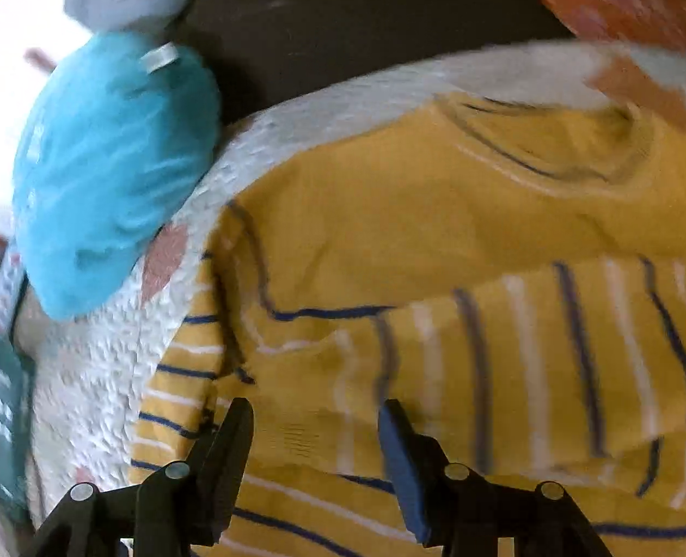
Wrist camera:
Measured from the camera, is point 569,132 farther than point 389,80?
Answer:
No.
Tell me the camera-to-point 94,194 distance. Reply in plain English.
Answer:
26.6 cm, roughly.
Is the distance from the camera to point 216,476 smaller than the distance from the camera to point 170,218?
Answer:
Yes.
